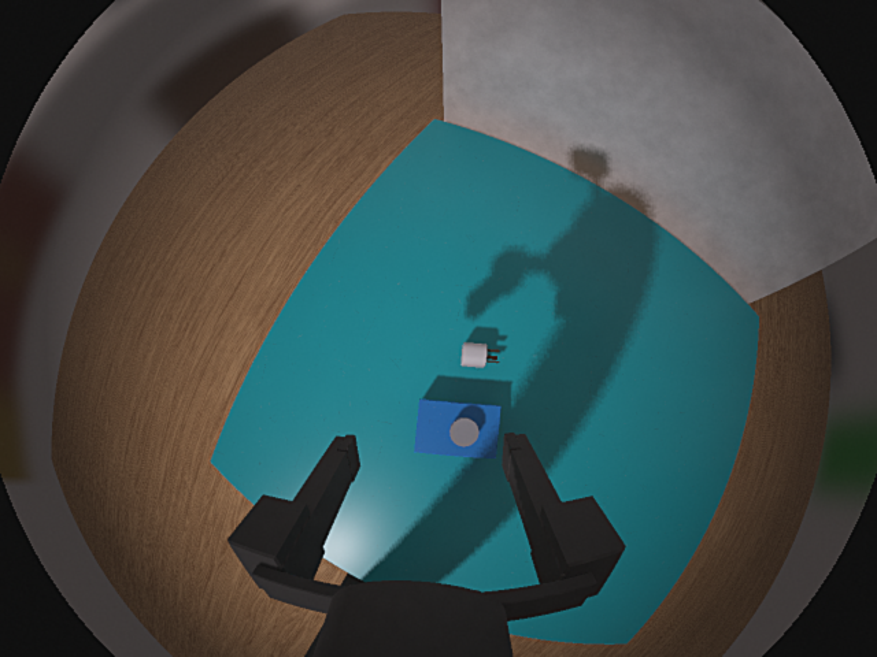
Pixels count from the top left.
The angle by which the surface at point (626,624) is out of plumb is 90 deg.
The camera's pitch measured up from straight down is 14 deg.
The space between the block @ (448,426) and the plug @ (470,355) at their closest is 0.043 m.
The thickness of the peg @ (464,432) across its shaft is 0.029 m.
